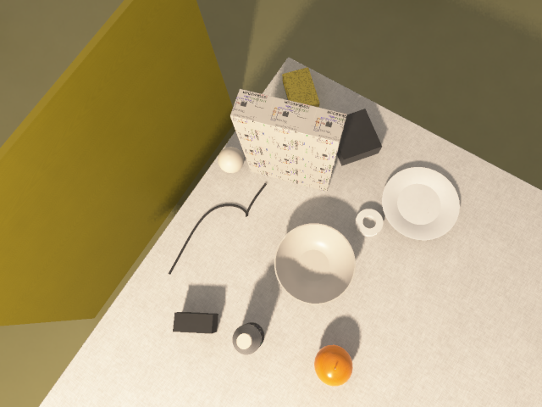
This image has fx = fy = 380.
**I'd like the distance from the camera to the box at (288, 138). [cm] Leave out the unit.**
72.4

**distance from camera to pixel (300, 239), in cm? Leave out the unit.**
92.8

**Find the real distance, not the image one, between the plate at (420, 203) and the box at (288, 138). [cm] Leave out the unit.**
42.3

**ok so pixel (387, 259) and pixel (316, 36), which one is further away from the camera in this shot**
pixel (316, 36)

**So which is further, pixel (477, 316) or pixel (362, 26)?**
pixel (362, 26)

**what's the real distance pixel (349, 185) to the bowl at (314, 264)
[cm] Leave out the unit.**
22.0

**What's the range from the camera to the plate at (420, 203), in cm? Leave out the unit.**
94.7

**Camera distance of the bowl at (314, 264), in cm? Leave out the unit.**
93.0

